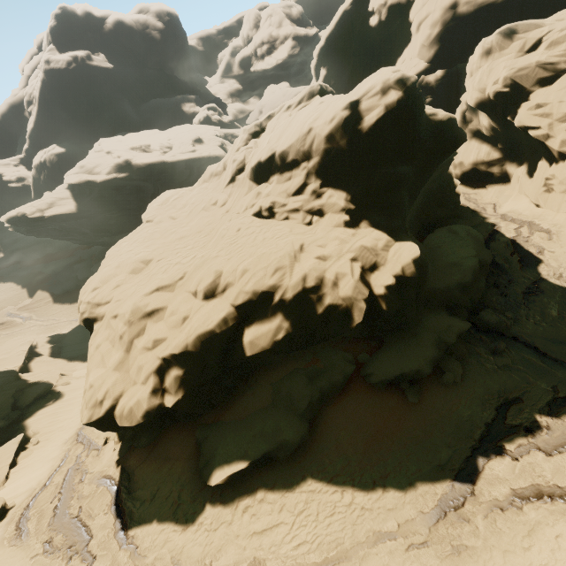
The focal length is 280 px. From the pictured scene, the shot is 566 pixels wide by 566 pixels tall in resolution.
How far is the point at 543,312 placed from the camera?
1328 centimetres

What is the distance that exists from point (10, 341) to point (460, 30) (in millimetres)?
62702

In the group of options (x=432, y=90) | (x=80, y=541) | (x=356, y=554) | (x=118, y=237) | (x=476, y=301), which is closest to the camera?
(x=356, y=554)

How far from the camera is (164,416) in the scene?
12.0 m

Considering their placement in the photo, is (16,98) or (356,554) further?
(16,98)

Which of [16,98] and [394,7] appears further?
[16,98]

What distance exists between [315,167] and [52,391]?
30.6m

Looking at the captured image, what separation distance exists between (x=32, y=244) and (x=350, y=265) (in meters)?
68.4

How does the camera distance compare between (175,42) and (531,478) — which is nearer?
(531,478)

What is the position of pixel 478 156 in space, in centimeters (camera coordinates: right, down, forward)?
(1753, -1141, 2544)

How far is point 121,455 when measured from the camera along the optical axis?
546 inches

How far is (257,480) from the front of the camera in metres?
10.7

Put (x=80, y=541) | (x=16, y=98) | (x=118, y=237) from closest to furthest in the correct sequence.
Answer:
(x=80, y=541), (x=118, y=237), (x=16, y=98)

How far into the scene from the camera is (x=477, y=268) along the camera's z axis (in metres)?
14.7

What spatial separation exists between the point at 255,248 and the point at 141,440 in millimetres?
10105

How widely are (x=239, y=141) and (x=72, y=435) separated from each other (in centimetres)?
2367

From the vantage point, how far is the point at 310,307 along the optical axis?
1095 cm

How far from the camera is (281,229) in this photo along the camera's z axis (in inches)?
527

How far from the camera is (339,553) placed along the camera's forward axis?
8539mm

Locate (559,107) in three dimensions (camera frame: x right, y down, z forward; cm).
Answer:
(1689, -1073, 1730)

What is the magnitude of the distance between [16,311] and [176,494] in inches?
2191

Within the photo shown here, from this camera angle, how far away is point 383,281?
36.1 feet

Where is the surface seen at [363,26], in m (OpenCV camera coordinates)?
(10.07, -32.31, 35.59)
